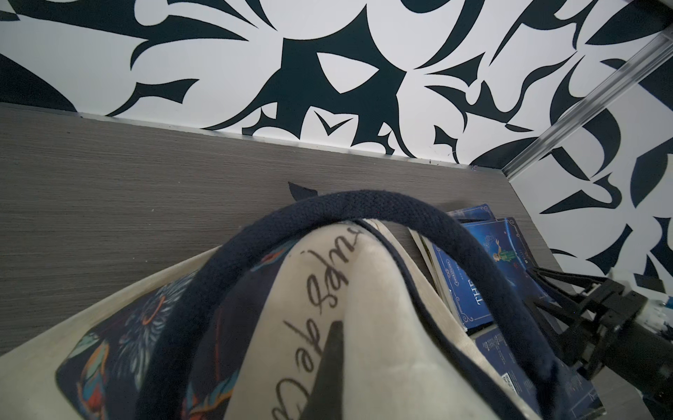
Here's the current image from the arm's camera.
(1) Distance from camera to point (116, 65) minus distance to point (598, 287): what is it? Roughly is fine.
Solution: about 9 centimetres
